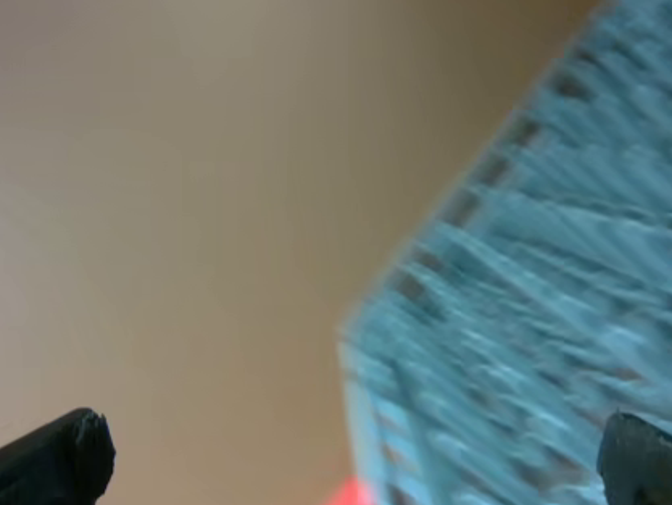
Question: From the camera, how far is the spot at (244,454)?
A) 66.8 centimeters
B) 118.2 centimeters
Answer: A

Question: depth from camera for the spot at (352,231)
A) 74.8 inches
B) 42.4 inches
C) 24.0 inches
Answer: C

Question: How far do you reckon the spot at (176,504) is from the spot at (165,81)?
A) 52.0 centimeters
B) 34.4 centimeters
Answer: A

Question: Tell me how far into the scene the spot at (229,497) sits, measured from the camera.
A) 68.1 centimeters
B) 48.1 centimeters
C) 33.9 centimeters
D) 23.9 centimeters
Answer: A

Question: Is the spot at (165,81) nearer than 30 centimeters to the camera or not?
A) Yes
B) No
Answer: B

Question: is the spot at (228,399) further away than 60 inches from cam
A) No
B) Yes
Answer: A

